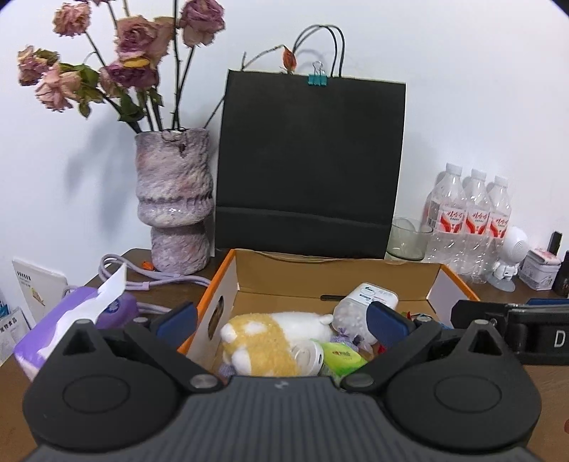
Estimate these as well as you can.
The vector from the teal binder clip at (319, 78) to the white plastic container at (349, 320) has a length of 31.9 centimeters.
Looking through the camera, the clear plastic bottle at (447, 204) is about 39.5 centimeters away.
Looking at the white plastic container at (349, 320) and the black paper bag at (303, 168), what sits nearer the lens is the white plastic container.
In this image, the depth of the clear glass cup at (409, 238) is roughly 40.2 centimeters.
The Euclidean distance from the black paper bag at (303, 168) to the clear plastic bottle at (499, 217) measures 39.6 centimeters.
